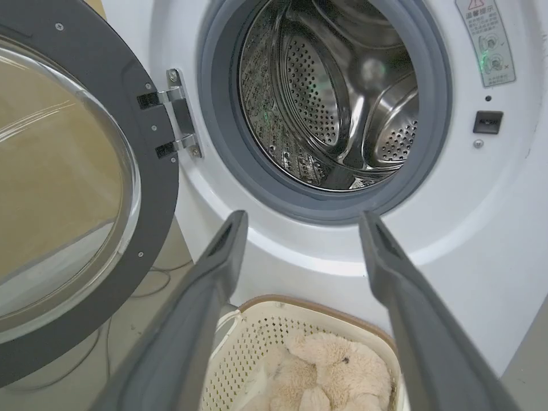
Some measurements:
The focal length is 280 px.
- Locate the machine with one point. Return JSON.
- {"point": [504, 229]}
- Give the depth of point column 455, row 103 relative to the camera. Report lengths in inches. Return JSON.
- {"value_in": 10.1}
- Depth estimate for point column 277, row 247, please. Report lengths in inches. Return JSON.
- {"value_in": 19.6}
